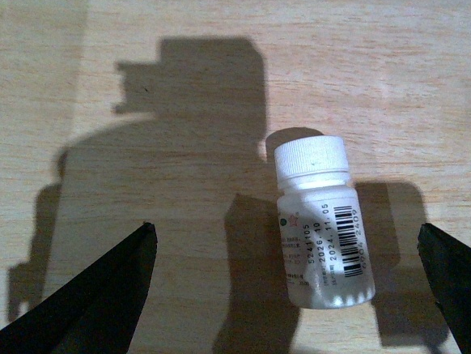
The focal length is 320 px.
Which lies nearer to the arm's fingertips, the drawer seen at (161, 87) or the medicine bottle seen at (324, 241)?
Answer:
Closer one's the medicine bottle.
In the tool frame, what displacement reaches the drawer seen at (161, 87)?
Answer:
Shift 51 mm left, 27 mm up and 64 mm forward.
